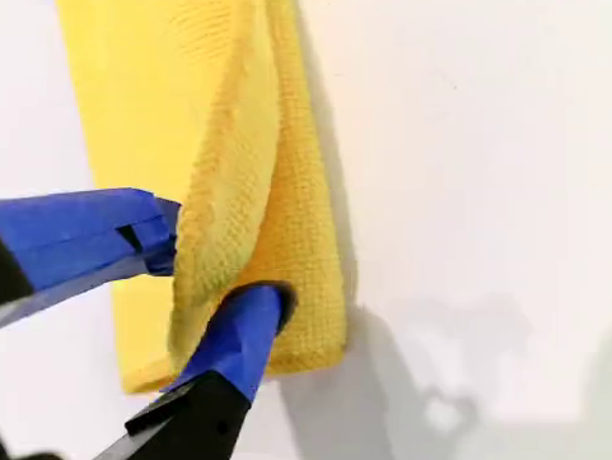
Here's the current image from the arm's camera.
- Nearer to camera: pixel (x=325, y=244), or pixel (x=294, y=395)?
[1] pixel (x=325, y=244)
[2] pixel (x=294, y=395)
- [1] pixel (x=325, y=244)
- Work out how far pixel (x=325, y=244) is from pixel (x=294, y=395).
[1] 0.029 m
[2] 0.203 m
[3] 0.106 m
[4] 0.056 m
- [4] 0.056 m
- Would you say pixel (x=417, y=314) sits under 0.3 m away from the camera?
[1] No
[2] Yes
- [2] Yes
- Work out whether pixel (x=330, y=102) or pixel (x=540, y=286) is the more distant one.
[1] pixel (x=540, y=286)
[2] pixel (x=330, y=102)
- [2] pixel (x=330, y=102)
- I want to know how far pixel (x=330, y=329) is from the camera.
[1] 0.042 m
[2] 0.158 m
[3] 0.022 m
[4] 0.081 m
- [2] 0.158 m
